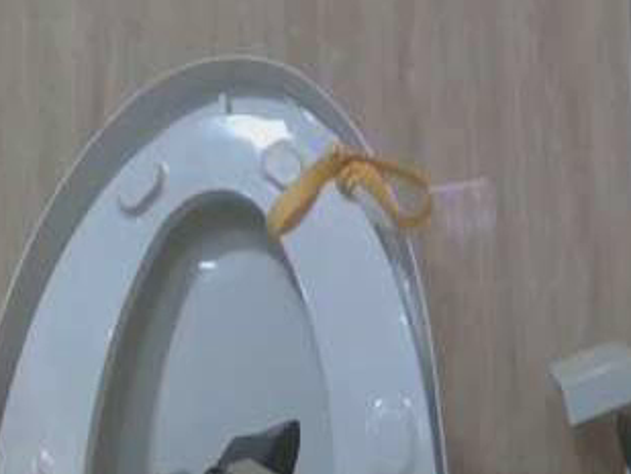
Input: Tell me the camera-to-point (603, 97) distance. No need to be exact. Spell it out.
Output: Thirty-three inches
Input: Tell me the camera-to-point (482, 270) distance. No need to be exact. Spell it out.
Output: Thirty-three inches
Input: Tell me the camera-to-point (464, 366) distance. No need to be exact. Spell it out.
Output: Thirty-three inches
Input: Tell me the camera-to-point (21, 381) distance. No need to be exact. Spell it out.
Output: Twenty-three inches
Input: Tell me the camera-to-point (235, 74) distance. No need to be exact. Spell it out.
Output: Twenty-five inches
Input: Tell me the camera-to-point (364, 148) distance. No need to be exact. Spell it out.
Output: Twenty-three inches
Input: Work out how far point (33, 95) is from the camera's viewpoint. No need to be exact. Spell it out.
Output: Thirty-seven inches
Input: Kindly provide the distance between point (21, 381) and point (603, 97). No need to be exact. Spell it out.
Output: Twenty-eight inches
